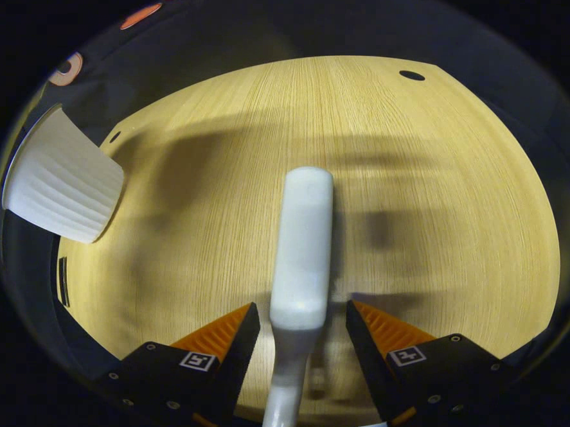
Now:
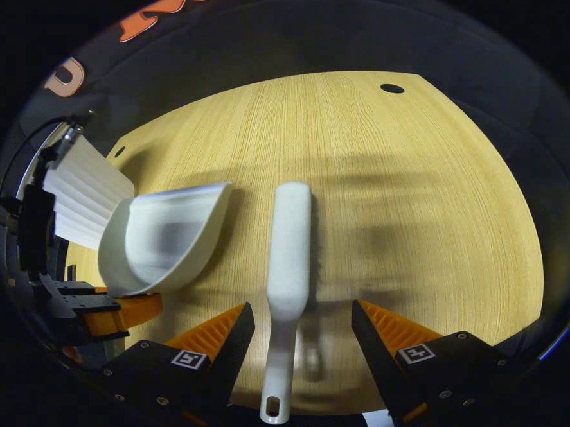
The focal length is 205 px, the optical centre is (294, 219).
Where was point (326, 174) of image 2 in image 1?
[344, 159]
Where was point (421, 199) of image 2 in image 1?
[445, 190]
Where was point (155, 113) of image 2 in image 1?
[153, 97]
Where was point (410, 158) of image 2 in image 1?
[436, 148]
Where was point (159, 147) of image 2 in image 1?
[154, 130]
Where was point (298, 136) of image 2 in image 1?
[309, 116]
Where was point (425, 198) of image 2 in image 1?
[449, 189]
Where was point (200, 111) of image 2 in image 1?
[201, 92]
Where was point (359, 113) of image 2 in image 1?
[377, 96]
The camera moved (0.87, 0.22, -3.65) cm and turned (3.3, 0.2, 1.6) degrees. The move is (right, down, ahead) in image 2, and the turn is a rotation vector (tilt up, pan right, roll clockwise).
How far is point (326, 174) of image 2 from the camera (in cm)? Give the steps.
Same point in image 1: (344, 159)
Lens distortion: too large to triangulate
Estimated depth ≈ 23.0 cm
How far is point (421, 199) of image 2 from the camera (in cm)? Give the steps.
Same point in image 1: (445, 190)
Lens distortion: too large to triangulate
Estimated depth ≈ 19.4 cm
